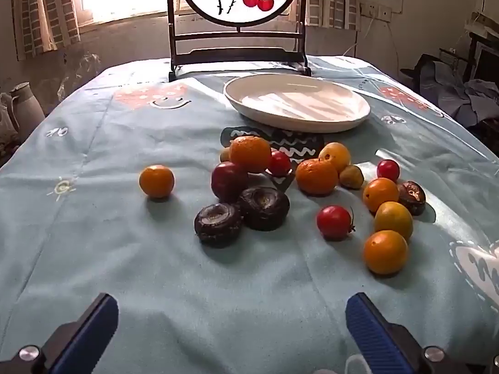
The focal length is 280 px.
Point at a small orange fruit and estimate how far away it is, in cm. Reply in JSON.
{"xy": [156, 179], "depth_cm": 27.6}
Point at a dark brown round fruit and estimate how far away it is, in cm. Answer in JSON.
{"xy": [265, 206], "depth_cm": 25.1}
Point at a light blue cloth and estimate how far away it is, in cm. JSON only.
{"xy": [232, 355], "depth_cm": 15.6}
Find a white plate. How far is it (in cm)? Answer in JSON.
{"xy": [282, 100], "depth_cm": 48.9}
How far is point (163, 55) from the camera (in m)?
1.15
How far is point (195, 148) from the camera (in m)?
0.37
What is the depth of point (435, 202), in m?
0.27
